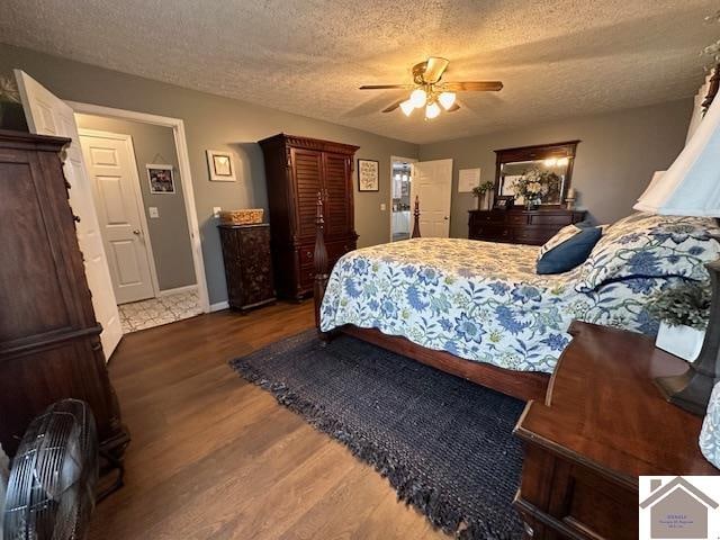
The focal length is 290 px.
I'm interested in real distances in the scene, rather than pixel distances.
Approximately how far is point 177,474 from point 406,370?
142 centimetres

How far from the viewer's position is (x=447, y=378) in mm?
2020

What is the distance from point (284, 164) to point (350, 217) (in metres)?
1.12

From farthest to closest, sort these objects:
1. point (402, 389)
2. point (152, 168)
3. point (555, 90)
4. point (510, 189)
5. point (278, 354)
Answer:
point (510, 189)
point (152, 168)
point (555, 90)
point (278, 354)
point (402, 389)

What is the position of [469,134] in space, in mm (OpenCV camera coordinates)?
(1861, -2300, 4977)

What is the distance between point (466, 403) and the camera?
1775mm

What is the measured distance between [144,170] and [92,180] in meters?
0.55

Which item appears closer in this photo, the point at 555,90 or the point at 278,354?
the point at 278,354

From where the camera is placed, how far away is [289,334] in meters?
2.77

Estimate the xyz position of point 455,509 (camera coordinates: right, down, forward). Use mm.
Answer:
(381, 958, 1176)

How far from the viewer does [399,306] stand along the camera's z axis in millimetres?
2016

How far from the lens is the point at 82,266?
4.13 ft

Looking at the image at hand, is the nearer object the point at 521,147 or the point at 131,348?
the point at 131,348

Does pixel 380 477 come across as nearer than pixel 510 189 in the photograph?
Yes

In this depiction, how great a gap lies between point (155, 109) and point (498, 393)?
12.3 feet

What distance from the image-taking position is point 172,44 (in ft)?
7.00

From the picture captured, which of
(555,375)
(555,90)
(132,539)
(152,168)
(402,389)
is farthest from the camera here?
(152,168)

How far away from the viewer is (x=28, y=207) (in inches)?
43.8

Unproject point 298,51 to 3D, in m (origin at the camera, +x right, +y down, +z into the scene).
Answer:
(-0.47, -1.67, 2.24)

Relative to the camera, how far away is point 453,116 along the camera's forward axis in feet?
12.9

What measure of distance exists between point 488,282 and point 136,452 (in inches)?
81.1

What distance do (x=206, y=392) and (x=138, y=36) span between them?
97.6 inches

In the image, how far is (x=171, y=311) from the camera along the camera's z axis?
138 inches
